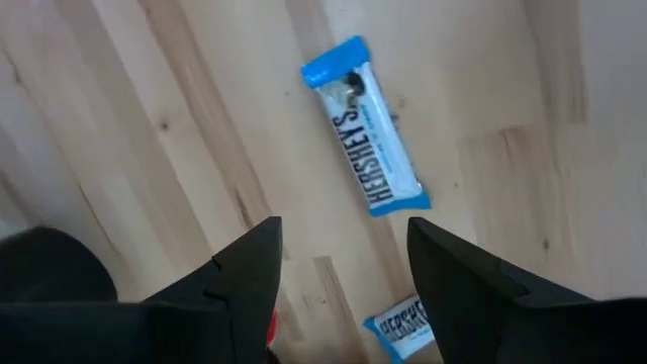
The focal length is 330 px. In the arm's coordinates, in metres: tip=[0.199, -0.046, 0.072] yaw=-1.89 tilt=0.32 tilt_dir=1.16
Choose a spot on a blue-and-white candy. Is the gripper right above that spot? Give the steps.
Blue-and-white candy: at (367, 154)
Going straight down, the gripper lands at: (384, 174)
Offset right in the image ≈ -0.009 m
Offset up in the image ≈ 0.010 m
Image right, in the arm's axes = (cos(yaw), sin(yaw)) = (cos(-1.89), sin(-1.89)) = (-0.314, -0.949)
Image up, in the arm's axes = (-sin(yaw), cos(yaw)) = (0.949, -0.314)
Move = offset right * image right + offset up * image up = -0.009 * (-0.314, -0.949) + 0.010 * (0.949, -0.314) = (0.012, 0.005) m
New position = tip + move = (0.199, -0.046) + (0.012, 0.005) = (0.211, -0.041) m
Distance to move = sqrt(0.012^2 + 0.005^2) = 0.013 m
Lined up (within 0.02 m)? 0.013 < 0.02, so yes
